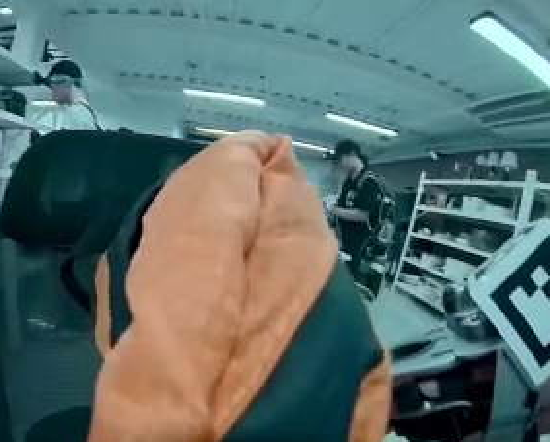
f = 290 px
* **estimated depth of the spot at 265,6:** 104.0 in
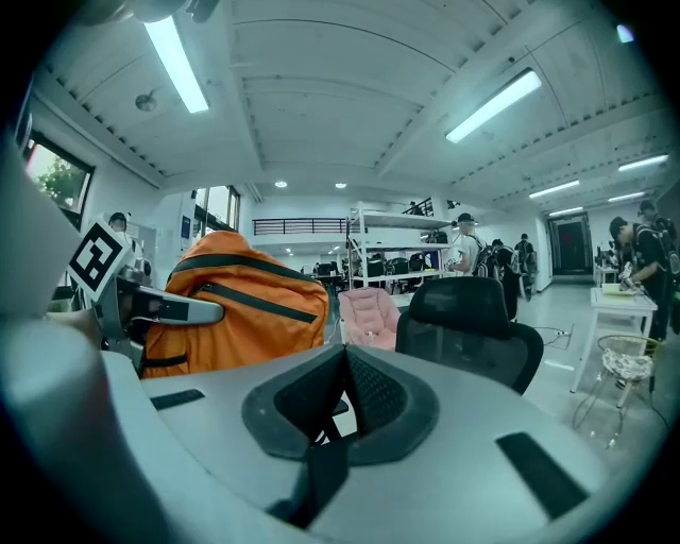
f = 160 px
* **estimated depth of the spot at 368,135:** 70.7 in
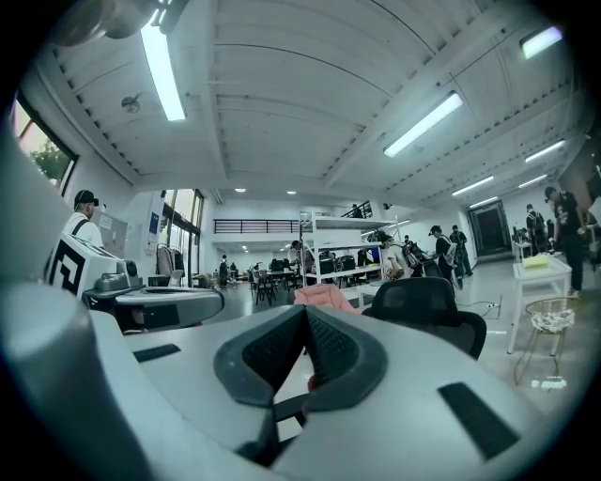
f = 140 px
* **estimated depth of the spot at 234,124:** 55.4 in
